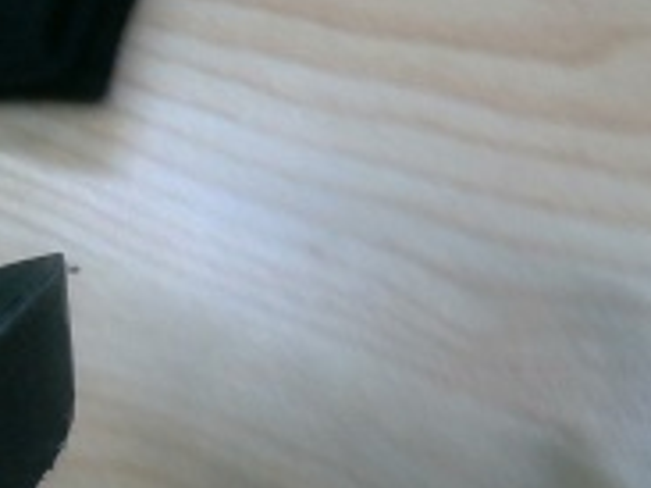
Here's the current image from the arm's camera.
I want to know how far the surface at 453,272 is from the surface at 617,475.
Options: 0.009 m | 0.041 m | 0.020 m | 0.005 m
0.041 m
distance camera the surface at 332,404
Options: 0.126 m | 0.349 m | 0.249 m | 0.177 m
0.126 m
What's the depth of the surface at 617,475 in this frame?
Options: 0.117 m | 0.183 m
0.117 m
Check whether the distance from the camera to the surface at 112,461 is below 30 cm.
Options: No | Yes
Yes
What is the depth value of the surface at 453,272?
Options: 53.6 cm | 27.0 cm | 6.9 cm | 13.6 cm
13.6 cm
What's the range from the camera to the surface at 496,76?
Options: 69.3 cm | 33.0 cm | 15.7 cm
15.7 cm
